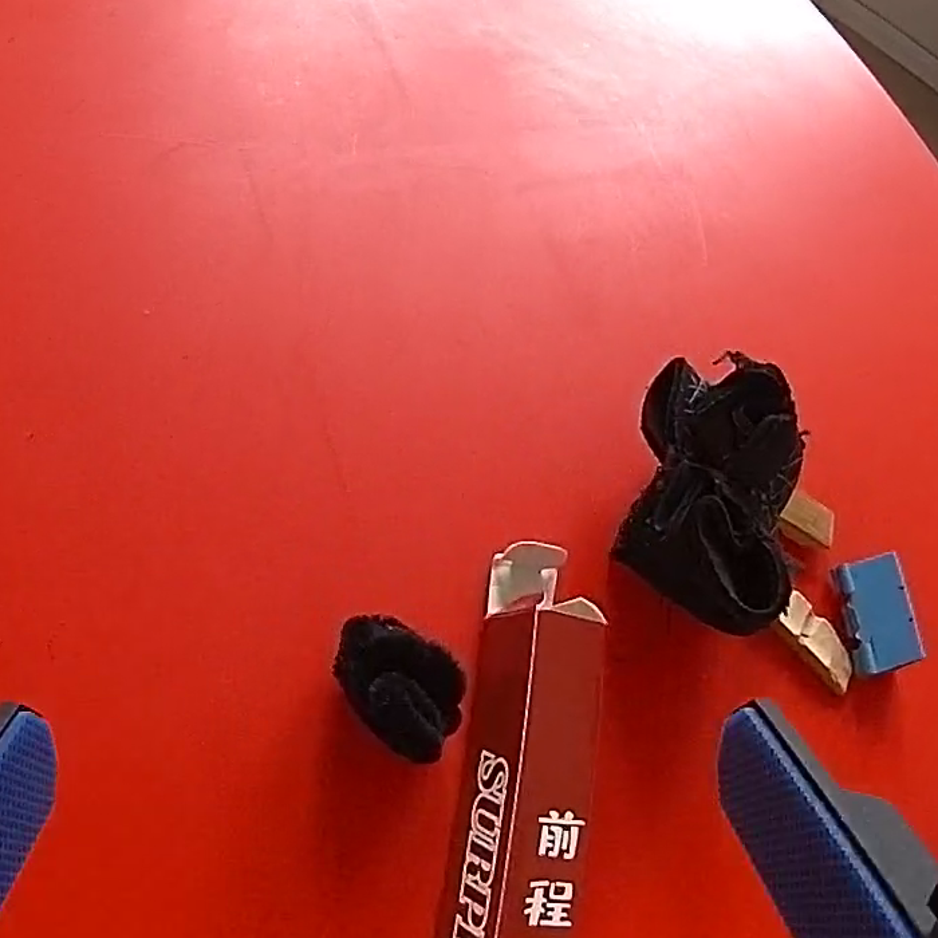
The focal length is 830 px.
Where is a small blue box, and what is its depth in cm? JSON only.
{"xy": [873, 588], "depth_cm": 19.7}
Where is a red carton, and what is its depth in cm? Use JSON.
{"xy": [508, 915], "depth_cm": 13.9}
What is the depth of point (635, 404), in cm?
21.6
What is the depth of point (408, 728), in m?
0.14
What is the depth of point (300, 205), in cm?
21.6
